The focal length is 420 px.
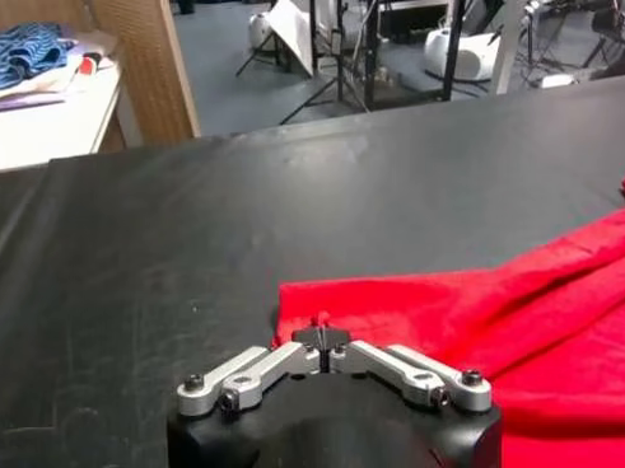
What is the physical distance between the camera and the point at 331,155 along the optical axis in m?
0.494

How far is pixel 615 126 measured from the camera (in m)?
0.521

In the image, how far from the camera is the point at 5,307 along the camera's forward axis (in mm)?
327

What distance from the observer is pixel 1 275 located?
358 mm

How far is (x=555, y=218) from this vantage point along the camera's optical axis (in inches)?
15.29

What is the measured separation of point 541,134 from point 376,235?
28.9cm

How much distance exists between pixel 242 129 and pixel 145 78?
1460 millimetres

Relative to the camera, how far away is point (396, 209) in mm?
409

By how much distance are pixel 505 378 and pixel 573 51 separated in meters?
3.604

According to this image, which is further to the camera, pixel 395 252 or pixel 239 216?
pixel 239 216

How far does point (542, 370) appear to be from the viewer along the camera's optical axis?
0.261 m

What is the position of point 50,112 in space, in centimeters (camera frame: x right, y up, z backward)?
(-42.7, 19.7, -66.5)

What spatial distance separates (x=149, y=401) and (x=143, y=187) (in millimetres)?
269

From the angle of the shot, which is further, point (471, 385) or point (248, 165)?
point (248, 165)

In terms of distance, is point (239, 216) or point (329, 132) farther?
point (329, 132)

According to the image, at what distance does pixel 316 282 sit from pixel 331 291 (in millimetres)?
14

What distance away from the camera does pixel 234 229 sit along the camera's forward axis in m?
0.396

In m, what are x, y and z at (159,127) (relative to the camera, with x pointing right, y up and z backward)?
(-0.392, 0.272, -1.062)

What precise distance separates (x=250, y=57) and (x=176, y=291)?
329.4cm

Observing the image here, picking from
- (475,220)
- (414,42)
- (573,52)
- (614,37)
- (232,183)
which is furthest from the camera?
(414,42)

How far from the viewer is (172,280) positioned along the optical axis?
34.4 cm

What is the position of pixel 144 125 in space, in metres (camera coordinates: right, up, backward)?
(-0.456, 0.295, -1.121)

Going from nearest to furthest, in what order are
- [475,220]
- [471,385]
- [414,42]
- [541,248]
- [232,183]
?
[471,385], [541,248], [475,220], [232,183], [414,42]
